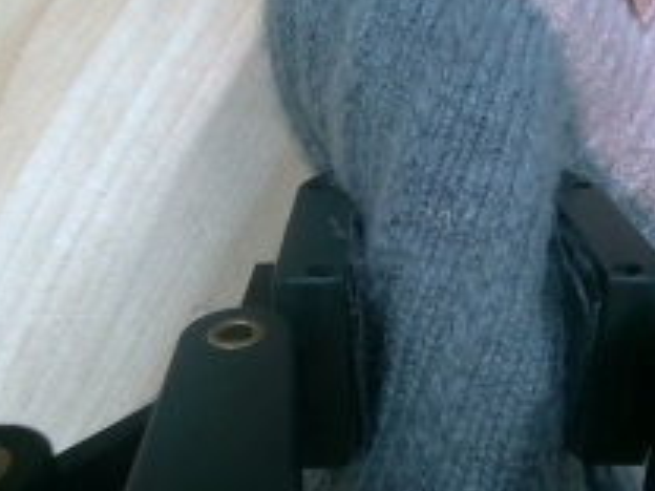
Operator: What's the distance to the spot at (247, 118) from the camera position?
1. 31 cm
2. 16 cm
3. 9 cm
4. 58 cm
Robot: 2
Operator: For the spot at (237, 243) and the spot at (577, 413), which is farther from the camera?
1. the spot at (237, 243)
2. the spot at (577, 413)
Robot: 1
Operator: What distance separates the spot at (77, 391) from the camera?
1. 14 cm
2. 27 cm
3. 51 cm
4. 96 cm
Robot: 1
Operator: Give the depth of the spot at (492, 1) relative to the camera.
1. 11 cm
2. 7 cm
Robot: 2
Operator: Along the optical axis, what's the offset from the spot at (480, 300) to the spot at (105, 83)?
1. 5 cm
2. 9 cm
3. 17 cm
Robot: 2
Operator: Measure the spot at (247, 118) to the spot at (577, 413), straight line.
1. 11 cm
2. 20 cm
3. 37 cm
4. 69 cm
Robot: 1
